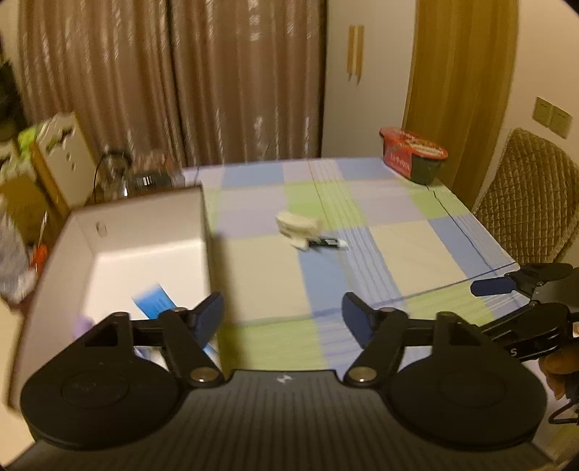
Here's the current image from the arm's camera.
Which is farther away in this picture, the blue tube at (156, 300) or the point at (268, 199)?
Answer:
the point at (268, 199)
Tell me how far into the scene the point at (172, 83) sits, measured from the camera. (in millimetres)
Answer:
1211 mm
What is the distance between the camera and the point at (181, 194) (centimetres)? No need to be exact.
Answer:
40 cm
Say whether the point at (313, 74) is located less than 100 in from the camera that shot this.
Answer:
yes
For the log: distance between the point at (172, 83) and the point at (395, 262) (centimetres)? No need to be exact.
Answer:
139 cm
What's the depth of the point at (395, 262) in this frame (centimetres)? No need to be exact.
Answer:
44 cm
